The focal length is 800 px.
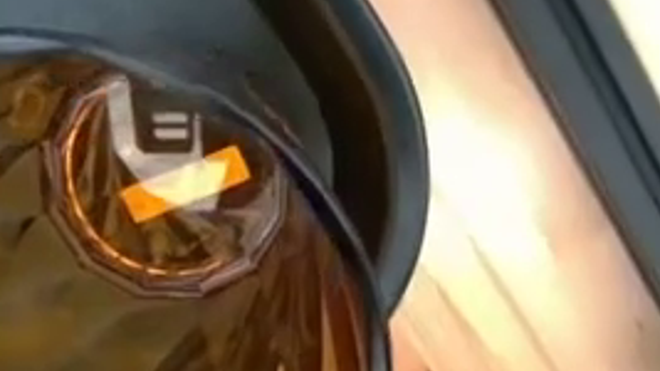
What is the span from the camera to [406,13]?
0.685 feet

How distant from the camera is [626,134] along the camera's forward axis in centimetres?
21.5

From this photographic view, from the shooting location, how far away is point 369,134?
0.210 metres

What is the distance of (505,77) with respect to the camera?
8.42 inches

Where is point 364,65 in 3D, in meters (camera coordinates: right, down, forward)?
(0.008, -0.029, 0.206)

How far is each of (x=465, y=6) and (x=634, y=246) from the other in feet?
0.262

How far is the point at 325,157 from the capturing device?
0.708 feet

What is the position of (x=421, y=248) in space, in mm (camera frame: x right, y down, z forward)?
(25, 18, 223)

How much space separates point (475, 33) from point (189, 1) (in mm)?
73

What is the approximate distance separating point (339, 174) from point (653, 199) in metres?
0.084

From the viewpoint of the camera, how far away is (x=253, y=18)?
0.209 meters

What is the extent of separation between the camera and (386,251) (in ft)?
0.697

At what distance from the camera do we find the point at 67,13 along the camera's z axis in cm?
20.6

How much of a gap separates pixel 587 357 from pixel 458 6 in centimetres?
10.6
